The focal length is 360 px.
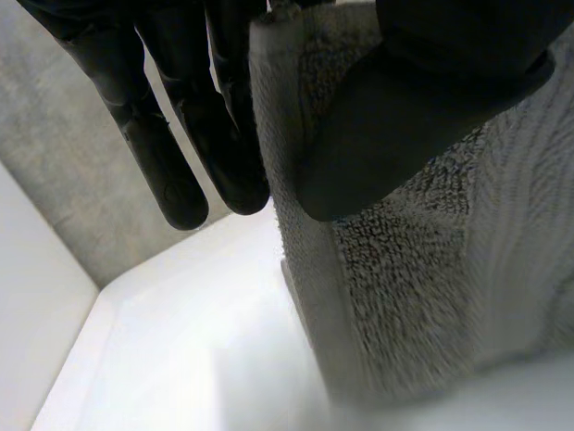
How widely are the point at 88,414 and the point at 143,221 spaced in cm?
36.3

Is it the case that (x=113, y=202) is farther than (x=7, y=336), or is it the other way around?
(x=113, y=202)

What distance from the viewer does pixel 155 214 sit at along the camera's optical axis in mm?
667

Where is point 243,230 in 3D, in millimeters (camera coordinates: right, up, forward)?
(-73, -25, 604)

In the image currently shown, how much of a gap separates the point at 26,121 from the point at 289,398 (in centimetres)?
59.6

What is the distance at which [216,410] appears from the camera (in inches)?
11.77

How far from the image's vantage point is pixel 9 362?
1.300ft

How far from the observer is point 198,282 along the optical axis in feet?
1.66

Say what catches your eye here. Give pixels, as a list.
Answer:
- towel [399,271]

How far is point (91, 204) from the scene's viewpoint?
63.5 centimetres

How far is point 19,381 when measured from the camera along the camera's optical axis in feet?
1.30

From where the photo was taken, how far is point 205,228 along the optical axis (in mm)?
672

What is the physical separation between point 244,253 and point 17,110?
433mm

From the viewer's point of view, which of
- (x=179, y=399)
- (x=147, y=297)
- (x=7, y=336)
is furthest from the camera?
(x=147, y=297)

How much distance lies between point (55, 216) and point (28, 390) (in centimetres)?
31.4

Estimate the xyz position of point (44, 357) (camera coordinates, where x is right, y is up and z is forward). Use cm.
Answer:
(-30.1, -17.7, 44.8)

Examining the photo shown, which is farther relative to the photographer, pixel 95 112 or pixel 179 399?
pixel 95 112

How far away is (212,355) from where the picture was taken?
0.36 metres
